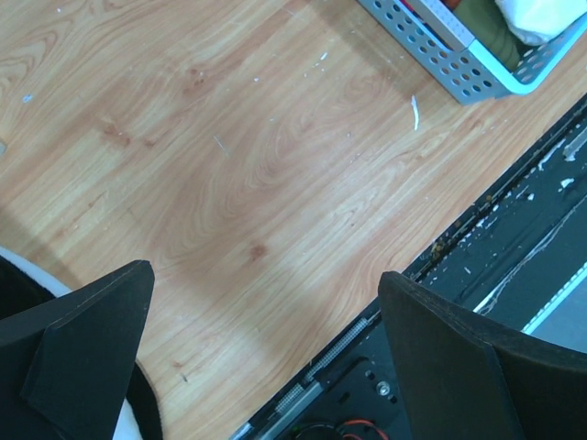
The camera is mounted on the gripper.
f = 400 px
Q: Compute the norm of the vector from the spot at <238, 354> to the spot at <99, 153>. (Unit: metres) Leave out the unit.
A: 0.227
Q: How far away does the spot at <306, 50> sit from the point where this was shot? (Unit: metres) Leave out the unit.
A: 0.381
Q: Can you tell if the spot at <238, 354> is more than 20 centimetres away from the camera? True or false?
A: True.
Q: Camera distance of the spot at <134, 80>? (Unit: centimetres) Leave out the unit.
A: 35.0
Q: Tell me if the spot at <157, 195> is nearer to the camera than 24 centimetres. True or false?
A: False.
